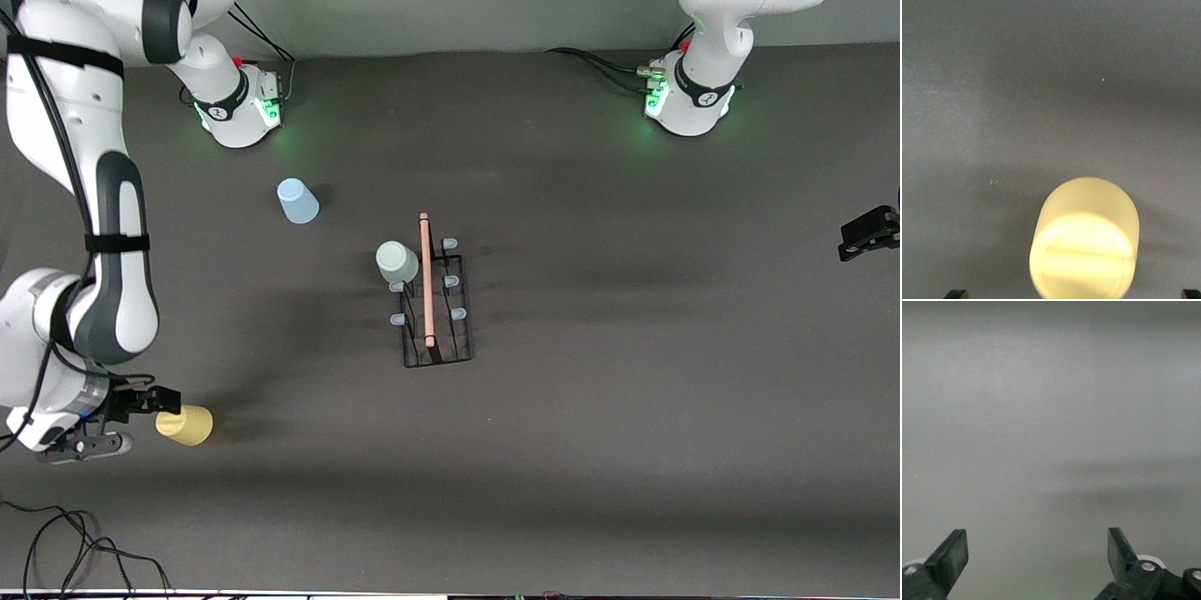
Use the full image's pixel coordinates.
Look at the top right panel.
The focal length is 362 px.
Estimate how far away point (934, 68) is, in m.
0.26
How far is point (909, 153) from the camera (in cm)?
26.6
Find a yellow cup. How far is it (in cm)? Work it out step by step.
Pixel: (1083, 249)
Edges: (1034, 236), (1137, 256)
Size in pixels = √((1137 − 1034)² + (256 − 236)²) = 105 px
True size ≈ 5.7 cm
Depth = focal length × true size / size in pixels = 362 × 5.7 / 105 = 19.7 cm
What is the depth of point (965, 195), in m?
0.27
